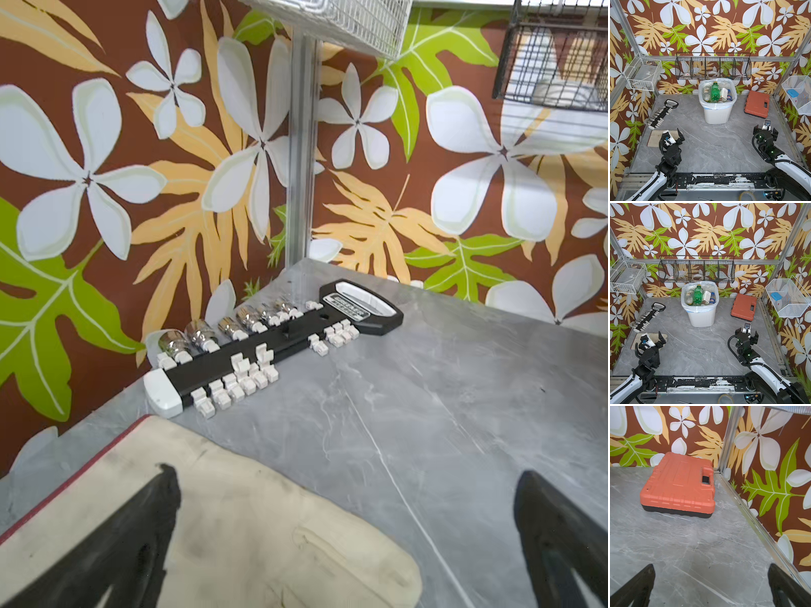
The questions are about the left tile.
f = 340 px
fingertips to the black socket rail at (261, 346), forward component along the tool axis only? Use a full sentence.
The approach-axis offset between the TCP and the black socket rail at (261, 346) is 0.238 m.
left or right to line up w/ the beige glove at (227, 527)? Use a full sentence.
To center on the beige glove at (227, 527), the arm must translate left.
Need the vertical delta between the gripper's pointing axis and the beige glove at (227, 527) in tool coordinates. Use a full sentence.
Looking through the wrist camera, the vertical separation between the gripper's forward line and the beige glove at (227, 527) is 0.135 m down.
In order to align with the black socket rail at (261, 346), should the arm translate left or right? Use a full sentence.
To reach the black socket rail at (261, 346), the hand has to go left.
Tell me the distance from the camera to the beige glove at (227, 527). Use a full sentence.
In this image, the depth of the beige glove at (227, 527) is roughly 0.221 m.
